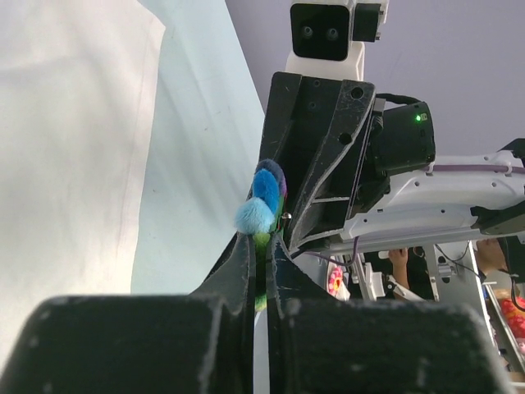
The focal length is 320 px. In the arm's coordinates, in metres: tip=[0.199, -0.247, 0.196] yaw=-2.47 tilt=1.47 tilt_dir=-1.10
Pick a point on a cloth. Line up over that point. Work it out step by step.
Cloth: pixel (79, 59)
Going straight down, the gripper lands at: (22, 279)
Error right in the image ~ -0.018 m (measured in the arm's xy plane; from this camera angle, the point appears right of the landing spot)
Error up in the image ~ 0.202 m
Image right, in the arm's axes = (cos(yaw), sin(yaw)) = (cos(-2.47), sin(-2.47)) = (-0.783, -0.622)
Image up, in the arm's axes = (-sin(yaw), cos(yaw)) = (0.622, -0.783)
Move = error right * image right + error up * image up = -0.018 * (-0.783, -0.622) + 0.202 * (0.622, -0.783) = (0.140, -0.147) m
Target = tip + move = (0.199, -0.247) + (0.140, -0.147) = (0.339, -0.394) m
Length of the move = sqrt(0.140**2 + (-0.147)**2) = 0.203 m
Already lined up (within 0.02 m)? 0.203 >= 0.02, so no
